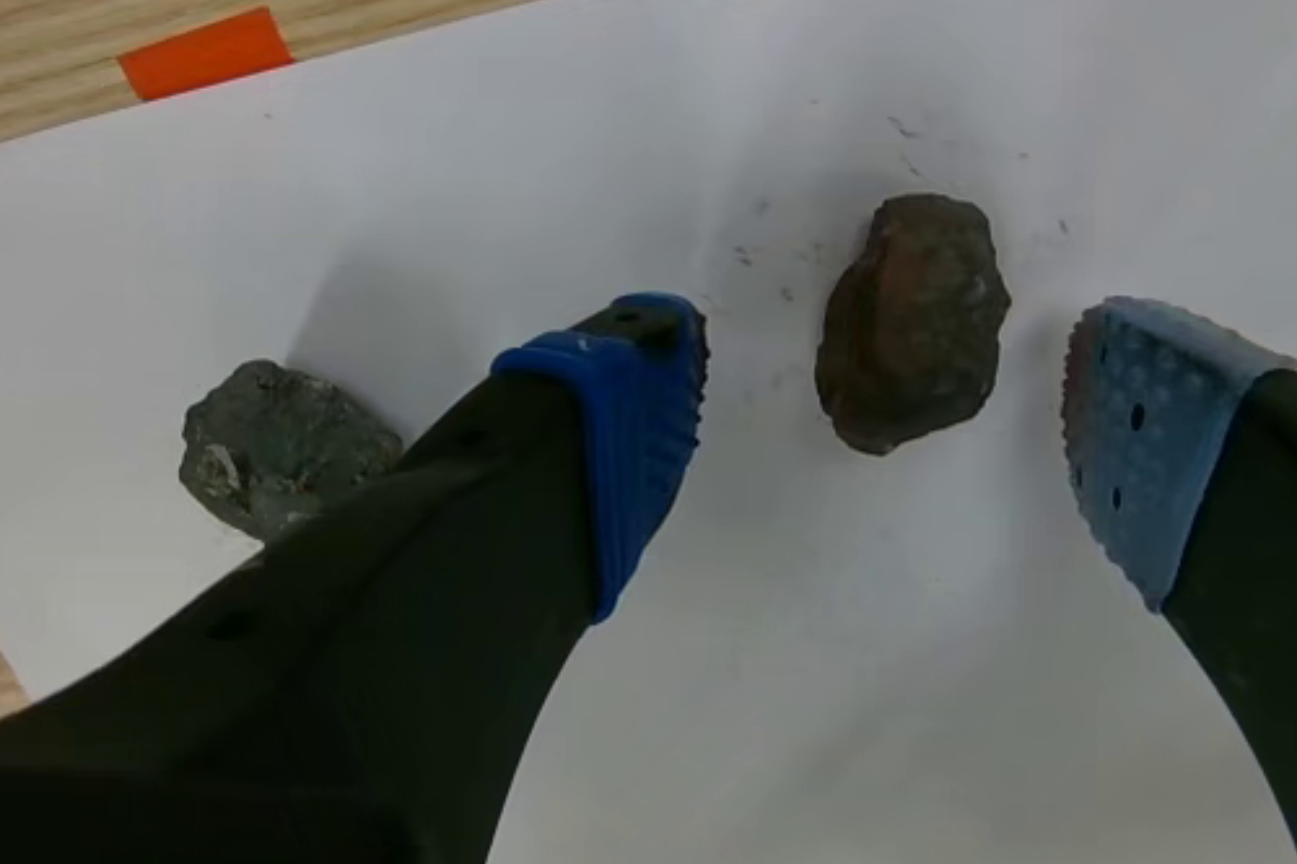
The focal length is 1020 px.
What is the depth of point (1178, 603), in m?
0.11
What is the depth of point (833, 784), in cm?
15.8
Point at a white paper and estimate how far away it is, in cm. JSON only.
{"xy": [971, 720], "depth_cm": 15.1}
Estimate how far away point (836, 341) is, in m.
0.12
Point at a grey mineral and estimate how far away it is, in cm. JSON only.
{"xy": [281, 447], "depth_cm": 11.7}
